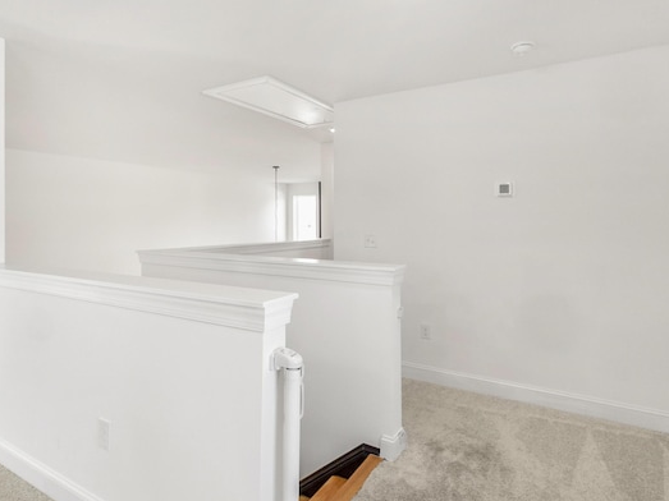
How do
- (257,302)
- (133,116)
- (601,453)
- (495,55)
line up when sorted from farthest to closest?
1. (133,116)
2. (495,55)
3. (601,453)
4. (257,302)

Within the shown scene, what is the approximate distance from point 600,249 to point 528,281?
47 centimetres

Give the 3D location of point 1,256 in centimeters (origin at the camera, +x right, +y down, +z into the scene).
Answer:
(-190, 3, 237)

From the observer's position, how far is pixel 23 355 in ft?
6.52

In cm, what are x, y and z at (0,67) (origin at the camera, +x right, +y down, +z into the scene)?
(-190, -104, 236)

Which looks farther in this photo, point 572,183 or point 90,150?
point 90,150

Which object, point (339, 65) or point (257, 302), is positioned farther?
point (339, 65)

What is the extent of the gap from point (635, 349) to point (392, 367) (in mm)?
1616

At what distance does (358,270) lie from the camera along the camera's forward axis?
2138mm

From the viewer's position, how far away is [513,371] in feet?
9.54

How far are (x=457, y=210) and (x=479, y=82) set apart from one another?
3.00 feet

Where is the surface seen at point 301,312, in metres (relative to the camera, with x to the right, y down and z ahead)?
(-0.19, 0.35, 2.36)

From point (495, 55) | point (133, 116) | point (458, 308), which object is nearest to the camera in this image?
point (495, 55)

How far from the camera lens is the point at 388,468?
201cm

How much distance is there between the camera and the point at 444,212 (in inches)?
124

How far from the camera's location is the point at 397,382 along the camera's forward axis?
212 centimetres

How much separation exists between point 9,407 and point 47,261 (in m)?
4.07

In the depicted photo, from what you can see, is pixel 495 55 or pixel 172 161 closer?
pixel 495 55

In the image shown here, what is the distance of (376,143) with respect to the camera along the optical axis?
3.43 m

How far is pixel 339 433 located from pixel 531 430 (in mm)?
1138

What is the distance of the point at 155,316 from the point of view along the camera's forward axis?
146cm

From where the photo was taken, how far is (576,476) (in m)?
1.96

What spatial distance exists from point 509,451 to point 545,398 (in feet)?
2.59
